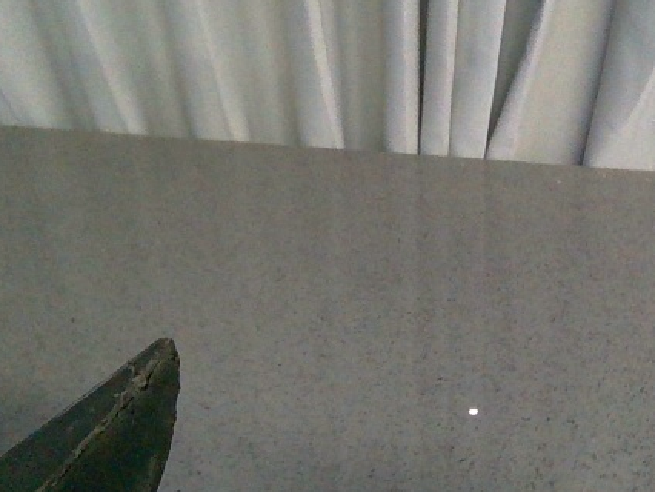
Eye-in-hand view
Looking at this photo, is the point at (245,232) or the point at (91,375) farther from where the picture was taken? the point at (245,232)
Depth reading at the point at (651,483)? about 12.8 inches
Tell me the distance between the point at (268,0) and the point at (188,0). about 3.3 inches
